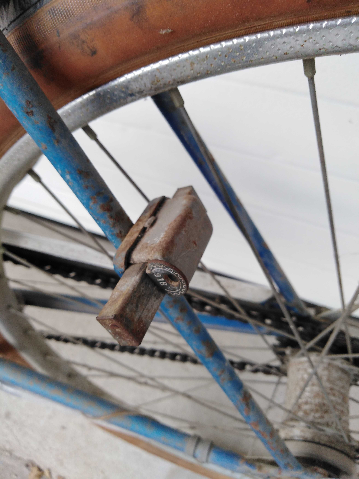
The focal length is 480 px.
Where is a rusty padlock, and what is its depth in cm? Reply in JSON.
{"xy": [155, 262], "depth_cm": 26.6}
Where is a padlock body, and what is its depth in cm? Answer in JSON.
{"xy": [176, 233], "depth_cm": 27.7}
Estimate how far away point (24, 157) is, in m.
0.37
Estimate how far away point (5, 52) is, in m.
0.27
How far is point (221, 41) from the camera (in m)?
0.26
